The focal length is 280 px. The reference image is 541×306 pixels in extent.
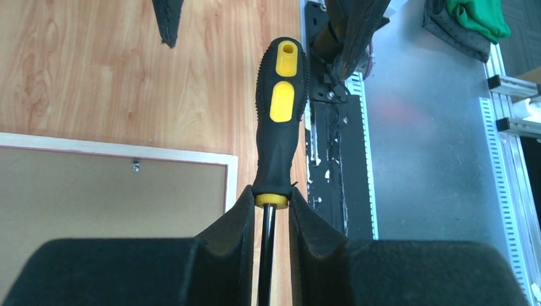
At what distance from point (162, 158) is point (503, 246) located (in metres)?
0.682

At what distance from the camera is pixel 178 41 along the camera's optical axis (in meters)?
0.411

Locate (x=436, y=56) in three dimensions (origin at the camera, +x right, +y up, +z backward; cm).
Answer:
(36.6, 22.7, -62.2)

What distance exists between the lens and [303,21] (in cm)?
50.5

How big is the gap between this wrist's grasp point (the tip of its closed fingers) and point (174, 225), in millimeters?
246

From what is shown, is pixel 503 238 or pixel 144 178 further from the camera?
pixel 503 238

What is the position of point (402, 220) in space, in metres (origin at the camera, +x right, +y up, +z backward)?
(0.226, -0.115, -0.488)

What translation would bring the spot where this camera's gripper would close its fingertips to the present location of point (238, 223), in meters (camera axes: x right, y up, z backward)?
(-0.012, -0.004, 0.058)

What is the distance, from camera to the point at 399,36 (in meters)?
0.592

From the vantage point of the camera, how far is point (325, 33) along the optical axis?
1.461 ft

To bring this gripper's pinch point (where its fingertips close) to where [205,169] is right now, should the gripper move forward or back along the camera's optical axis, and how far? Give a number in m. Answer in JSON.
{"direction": "forward", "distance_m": 0.227}

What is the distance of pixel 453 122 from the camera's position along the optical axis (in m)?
0.594

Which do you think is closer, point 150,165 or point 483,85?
point 150,165

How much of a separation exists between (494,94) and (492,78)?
0.039 metres

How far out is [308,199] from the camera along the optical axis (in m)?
0.434

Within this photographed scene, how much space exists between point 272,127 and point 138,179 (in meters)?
0.270

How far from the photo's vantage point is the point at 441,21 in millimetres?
604

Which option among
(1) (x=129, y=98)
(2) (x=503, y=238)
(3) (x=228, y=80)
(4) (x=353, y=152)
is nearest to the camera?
(1) (x=129, y=98)

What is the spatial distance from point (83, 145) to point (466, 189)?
2.211ft

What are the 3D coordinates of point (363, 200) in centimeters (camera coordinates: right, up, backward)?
(14.9, -7.6, -46.6)

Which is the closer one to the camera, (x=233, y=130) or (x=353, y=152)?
(x=233, y=130)

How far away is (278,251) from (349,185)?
0.163 meters

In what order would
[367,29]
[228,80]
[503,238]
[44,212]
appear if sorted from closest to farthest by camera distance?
[367,29] < [44,212] < [228,80] < [503,238]

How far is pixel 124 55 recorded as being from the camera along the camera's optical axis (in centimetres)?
37.9

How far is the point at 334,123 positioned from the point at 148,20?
1.091 ft

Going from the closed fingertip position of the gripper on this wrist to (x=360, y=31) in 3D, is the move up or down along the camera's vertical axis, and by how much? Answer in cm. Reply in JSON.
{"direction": "up", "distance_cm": 6.8}

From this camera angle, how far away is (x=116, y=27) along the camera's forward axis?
38.3 cm
